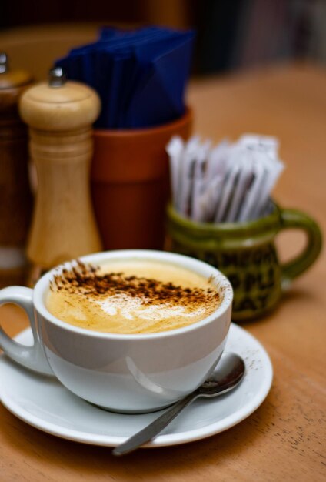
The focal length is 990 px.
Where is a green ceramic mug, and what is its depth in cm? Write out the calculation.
Pixel: (248, 254)
Edge pixels: (170, 239), (308, 266)
Apparent size = √((308 − 170)² + (266 − 239)²) = 141 px
True size ≈ 10.5 cm
Distance from the camera = focal length × true size ÷ apparent size = 990 × 10.5 ÷ 141 = 73.7 cm
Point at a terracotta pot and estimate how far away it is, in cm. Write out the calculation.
Pixel: (134, 184)
Edge pixels: (118, 249), (144, 128)
Apparent size = √((144 − 118)² + (249 − 128)²) = 124 px
True size ≈ 9.7 cm
Distance from the camera = focal length × true size ÷ apparent size = 990 × 9.7 ÷ 124 = 77.4 cm
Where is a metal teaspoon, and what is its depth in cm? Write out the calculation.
Pixel: (207, 389)
Edge pixels: (114, 453), (243, 361)
Apparent size = √((243 − 114)² + (453 − 361)²) = 158 px
True size ≈ 10.3 cm
Distance from the camera = focal length × true size ÷ apparent size = 990 × 10.3 ÷ 158 = 64.5 cm
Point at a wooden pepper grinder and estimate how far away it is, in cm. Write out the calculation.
Pixel: (60, 170)
Edge pixels: (60, 68), (60, 262)
Apparent size = 262 − 68 = 194 px
True size ≈ 14.4 cm
Distance from the camera = focal length × true size ÷ apparent size = 990 × 14.4 ÷ 194 = 73.5 cm
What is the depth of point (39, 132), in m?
0.721
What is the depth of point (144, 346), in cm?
59.4
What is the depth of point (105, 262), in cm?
69.5
